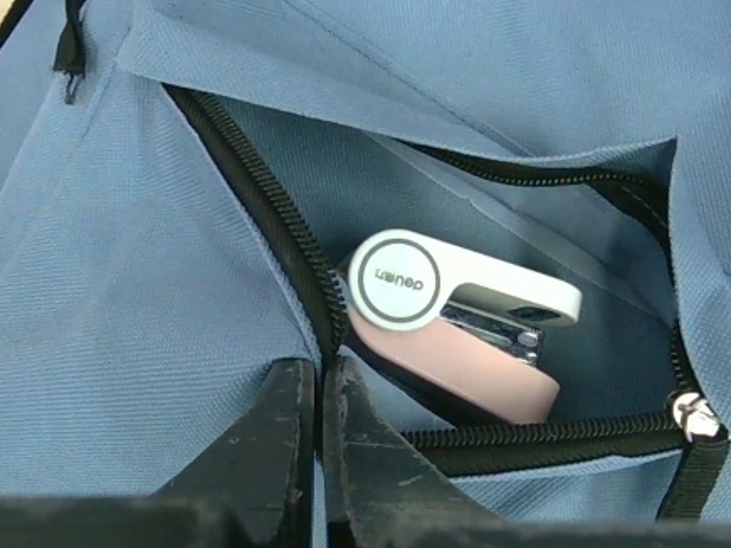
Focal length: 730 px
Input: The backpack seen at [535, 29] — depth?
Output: 212 mm
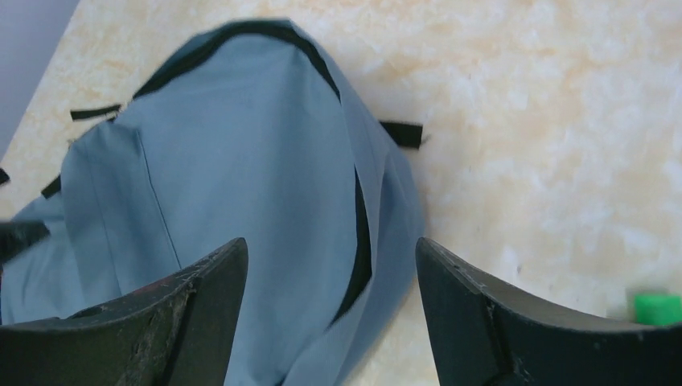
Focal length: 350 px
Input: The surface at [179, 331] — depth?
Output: 83 mm
